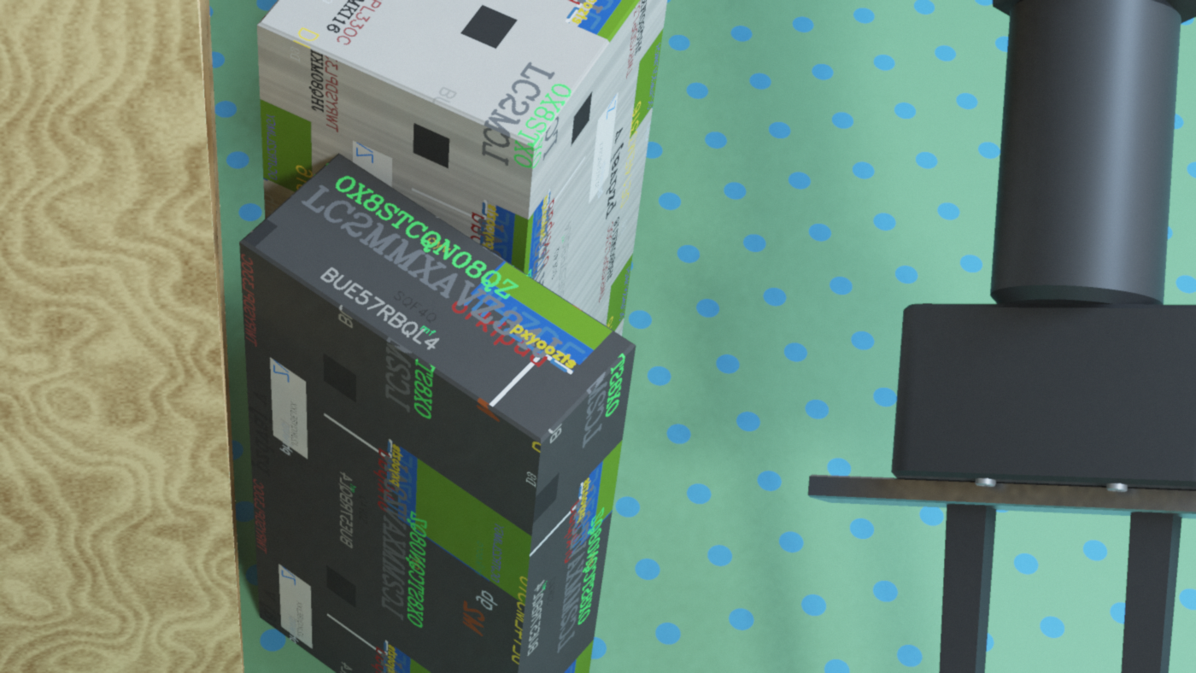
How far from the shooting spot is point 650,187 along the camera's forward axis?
35.94 inches

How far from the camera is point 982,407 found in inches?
26.36

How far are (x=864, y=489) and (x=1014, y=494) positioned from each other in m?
0.041

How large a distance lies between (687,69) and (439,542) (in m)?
0.301

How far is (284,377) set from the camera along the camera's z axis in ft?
2.259

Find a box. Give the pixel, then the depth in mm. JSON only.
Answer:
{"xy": [423, 440], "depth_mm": 663}

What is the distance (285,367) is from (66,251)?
18.9 cm

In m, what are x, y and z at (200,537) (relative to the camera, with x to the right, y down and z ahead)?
(-0.086, 0.044, 0.582)

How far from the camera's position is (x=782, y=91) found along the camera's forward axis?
0.943 m

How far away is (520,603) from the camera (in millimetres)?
687

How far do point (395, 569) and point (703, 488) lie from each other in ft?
0.491

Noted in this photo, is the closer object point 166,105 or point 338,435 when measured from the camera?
point 166,105

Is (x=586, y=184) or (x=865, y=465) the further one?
(x=865, y=465)

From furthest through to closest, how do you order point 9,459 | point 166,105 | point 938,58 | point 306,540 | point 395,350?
1. point 938,58
2. point 306,540
3. point 395,350
4. point 9,459
5. point 166,105

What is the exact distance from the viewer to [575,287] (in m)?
0.731

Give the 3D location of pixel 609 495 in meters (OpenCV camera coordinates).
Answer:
(0.003, 0.041, 0.696)

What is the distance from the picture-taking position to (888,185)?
921 mm

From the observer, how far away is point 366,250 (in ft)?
2.156
